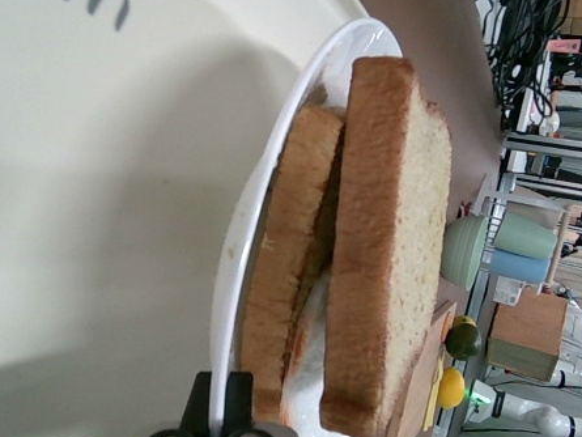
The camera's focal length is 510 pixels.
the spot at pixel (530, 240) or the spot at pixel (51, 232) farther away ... spot at pixel (530, 240)
